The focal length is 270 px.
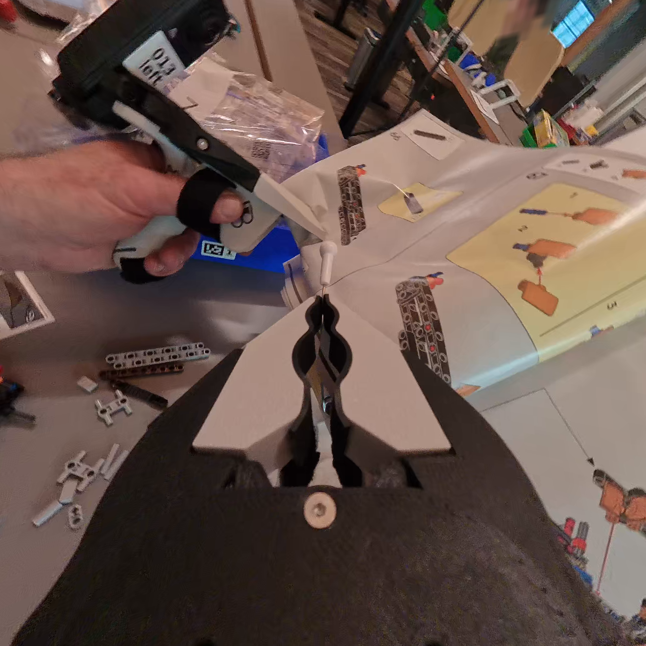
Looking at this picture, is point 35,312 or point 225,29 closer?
point 225,29

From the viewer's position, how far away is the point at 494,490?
2.22 inches

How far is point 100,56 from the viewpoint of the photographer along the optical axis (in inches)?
6.40

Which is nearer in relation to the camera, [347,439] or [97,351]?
[347,439]

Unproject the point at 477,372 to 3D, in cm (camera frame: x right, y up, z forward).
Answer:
(7.2, -2.3, 12.7)

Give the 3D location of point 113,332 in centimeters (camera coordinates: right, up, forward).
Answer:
(-21.6, -1.0, 27.8)

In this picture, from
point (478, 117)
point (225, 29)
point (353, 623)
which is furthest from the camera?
point (478, 117)

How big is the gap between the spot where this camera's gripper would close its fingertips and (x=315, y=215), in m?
0.092

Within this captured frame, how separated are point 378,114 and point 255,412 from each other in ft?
11.323

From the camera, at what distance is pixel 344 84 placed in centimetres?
267.2

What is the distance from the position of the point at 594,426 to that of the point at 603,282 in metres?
0.070

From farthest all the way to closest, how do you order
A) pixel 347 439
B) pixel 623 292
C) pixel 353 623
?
pixel 623 292 > pixel 347 439 > pixel 353 623

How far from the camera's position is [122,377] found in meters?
0.264

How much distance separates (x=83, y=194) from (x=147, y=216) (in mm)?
32

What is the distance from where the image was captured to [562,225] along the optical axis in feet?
0.432

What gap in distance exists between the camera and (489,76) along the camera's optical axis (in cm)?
162.6

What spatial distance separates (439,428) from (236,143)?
0.358 metres

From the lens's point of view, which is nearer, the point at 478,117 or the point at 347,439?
the point at 347,439

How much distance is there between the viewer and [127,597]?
40mm

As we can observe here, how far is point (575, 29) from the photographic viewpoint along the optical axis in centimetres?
468.0

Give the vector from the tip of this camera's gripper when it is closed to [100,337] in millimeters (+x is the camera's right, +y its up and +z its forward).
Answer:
(-224, -30, 119)

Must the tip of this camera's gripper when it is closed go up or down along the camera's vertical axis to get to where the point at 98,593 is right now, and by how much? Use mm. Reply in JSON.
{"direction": "down", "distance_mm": 55}

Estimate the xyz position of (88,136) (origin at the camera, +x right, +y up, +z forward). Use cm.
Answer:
(-17.9, 14.3, 20.8)

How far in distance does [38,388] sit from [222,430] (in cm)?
28.1

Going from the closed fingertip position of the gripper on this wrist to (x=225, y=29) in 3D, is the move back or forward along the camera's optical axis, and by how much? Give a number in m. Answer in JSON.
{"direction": "forward", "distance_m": 0.039}

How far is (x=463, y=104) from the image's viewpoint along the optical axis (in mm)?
1669

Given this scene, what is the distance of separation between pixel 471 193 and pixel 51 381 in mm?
368
